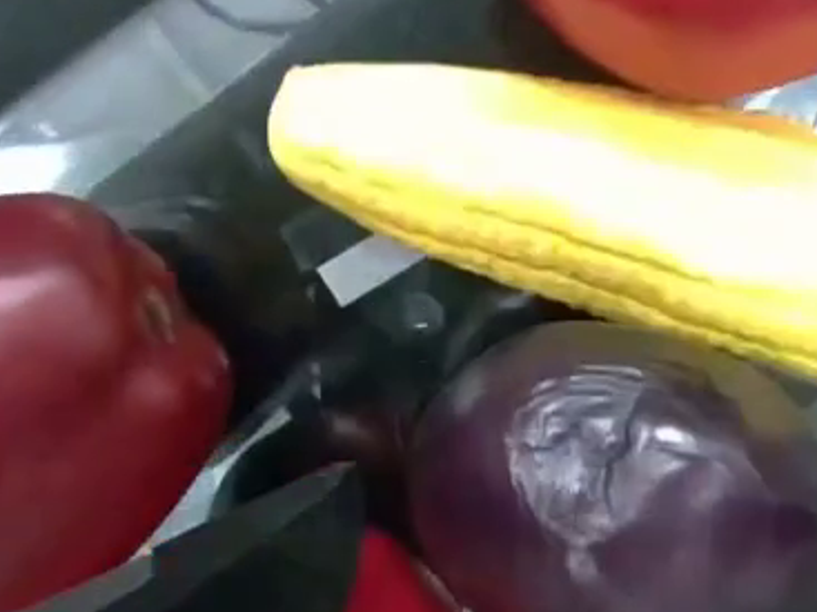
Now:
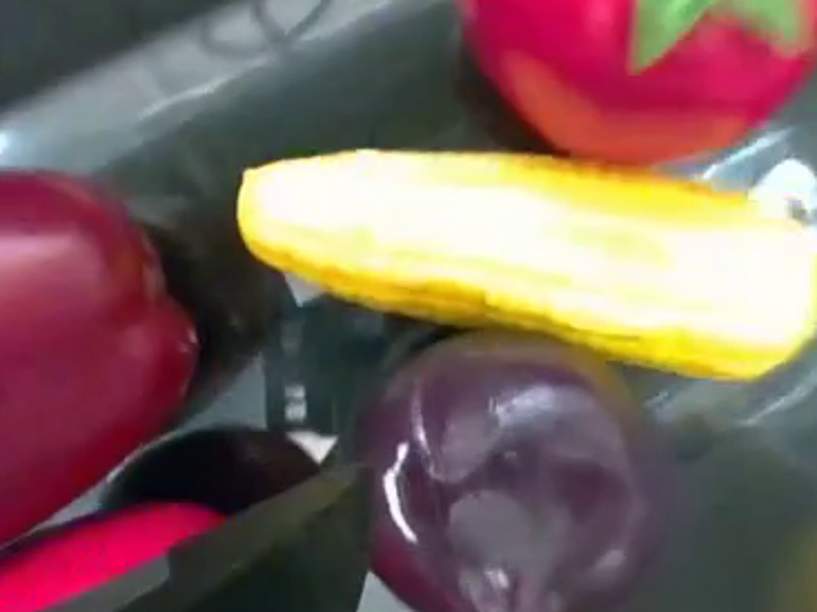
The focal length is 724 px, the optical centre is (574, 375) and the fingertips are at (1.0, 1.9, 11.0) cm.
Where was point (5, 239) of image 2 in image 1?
out of view
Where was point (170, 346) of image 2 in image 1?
[191, 379]
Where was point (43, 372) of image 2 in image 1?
[41, 437]
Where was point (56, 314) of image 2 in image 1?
[46, 366]
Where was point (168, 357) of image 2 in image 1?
[190, 393]
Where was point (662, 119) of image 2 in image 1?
[764, 25]
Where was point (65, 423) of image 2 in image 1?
[80, 489]
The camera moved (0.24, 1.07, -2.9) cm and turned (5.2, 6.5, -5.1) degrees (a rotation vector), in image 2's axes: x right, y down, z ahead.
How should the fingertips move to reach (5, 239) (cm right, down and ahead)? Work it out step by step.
Match in image 1: out of view, so can't triangulate
Estimated depth ≈ 11.6 cm
Right of the camera ≈ -9.3 cm
Down from the camera ≈ -2.2 cm
Offset = (right, down, depth) − fingertips = (-9.3, -2.2, 11.6) − (1.0, 1.9, 11.0) = (-10.3, -4.1, 0.6) cm
Would closing now pinch that exact spot? no
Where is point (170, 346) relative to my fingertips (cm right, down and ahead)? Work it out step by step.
Match in image 1: (191, 379)
Lens distortion: small
Corrected for the turn = (191, 379) rotated by (-5.2, -6.5, 5.1) degrees = (76, 407)
Shift in x = 76 − 170 = -94 px
Pixels from centre = 76 − 574 = -498 px
Depth = (focal length × move right − pixels from centre × move ahead) ÷ shift = (724 × 0.24 − (-498) × (-2.9)) ÷ (-94) = (173.76 − 1444.2) ÷ (-94) = -1270.44 ÷ (-94) = 13.5 cm
Right of the camera = (x − centre x) × depth ÷ focal length = (170 − 574) × 13.5 ÷ 724 = -7.5 cm
Down from the camera = (y − centre y) × depth ÷ focal length = (346 − 375) × 13.5 ÷ 724 = -0.5 cm
Offset = (right, down, depth) − fingertips = (-7.5, -0.5, 13.5) − (1.0, 1.9, 11.0) = (-8.5, -2.4, 2.5) cm
Would closing now pinch that exact spot? no
